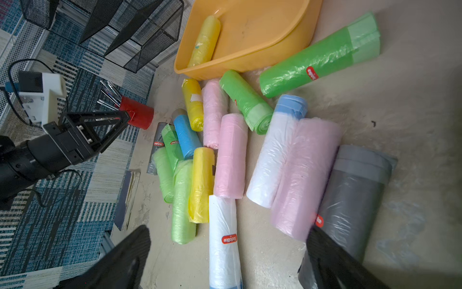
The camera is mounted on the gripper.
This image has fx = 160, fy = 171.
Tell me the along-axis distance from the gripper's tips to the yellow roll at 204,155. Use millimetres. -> About 218 millimetres.
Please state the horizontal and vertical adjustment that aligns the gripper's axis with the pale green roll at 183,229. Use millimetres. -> Left: 86 millimetres, down: 186 millimetres.
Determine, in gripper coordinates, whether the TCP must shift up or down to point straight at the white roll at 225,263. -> Down.
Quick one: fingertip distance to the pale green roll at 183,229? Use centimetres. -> About 25.1 centimetres.
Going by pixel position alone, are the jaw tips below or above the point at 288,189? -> Below.
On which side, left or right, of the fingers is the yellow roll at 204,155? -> Left.
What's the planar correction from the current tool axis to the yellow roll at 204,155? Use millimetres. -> Left: 50 millimetres, down: 78 millimetres.
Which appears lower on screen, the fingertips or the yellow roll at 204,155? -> The fingertips.
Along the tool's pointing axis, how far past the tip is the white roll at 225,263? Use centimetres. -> About 7.5 centimetres.
